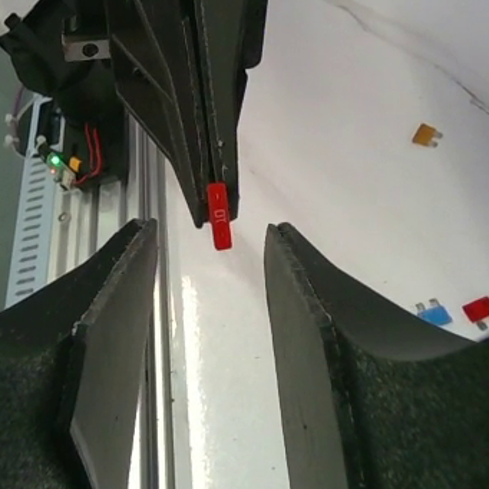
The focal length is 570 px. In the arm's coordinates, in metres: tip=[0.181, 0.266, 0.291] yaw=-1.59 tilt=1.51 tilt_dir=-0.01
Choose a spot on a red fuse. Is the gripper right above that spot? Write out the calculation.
Red fuse: at (218, 197)
Going straight down, the gripper lands at: (331, 435)
Offset right in the image ~ 0.003 m
Offset up in the image ~ 0.017 m
Image right, in the arm's axes = (cos(yaw), sin(yaw)) = (cos(-1.59), sin(-1.59)) = (-0.019, -1.000)
Image up, in the arm's axes = (-sin(yaw), cos(yaw)) = (1.000, -0.019)
Move = offset right * image right + offset up * image up = 0.003 * (-0.019, -1.000) + 0.017 * (1.000, -0.019) = (0.017, -0.003) m
Target = tip + move = (0.181, 0.266) + (0.017, -0.003) = (0.198, 0.263) m
Length of the move = sqrt(0.017**2 + (-0.003)**2) = 0.017 m
Lined up (within 0.02 m)? 0.017 < 0.02, so yes
